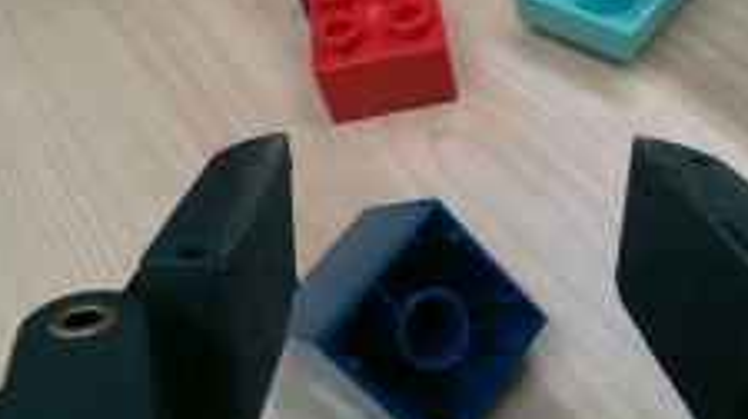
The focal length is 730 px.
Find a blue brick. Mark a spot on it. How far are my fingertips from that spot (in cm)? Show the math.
Where the fingertips would meet: pixel (457, 211), depth ≈ 11.2 cm
Blue brick: pixel (413, 310), depth ≈ 12.5 cm
Ahead = object depth - fingertip depth = 12.5 - 11.2 = 1.3 cm
Right of the fingertips ≈ -0.6 cm
Down from the fingertips ≈ 1.8 cm
Distance = √(ahead² + right² + down²) = √(1.3² + (-0.6)² + 1.8²) = 2.3 cm
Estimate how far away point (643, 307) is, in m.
0.094
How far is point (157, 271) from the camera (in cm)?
7.1
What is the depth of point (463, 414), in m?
0.121
